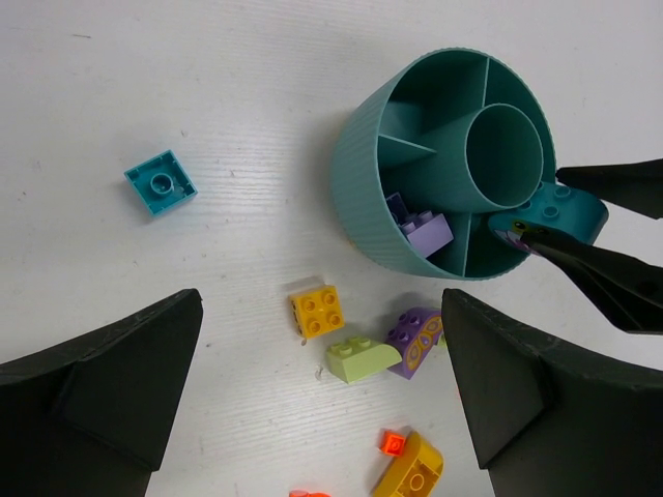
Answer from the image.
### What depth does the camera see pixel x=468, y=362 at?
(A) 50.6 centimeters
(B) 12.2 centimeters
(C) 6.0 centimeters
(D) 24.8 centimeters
B

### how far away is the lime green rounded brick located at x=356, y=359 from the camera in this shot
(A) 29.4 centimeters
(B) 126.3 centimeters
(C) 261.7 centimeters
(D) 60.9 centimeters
A

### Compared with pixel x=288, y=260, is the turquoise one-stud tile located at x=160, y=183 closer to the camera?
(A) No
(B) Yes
B

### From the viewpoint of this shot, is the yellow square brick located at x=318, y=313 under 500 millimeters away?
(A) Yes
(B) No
A

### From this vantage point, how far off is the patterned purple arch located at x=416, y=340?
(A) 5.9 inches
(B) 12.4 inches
B

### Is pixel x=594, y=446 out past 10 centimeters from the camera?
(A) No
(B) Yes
A

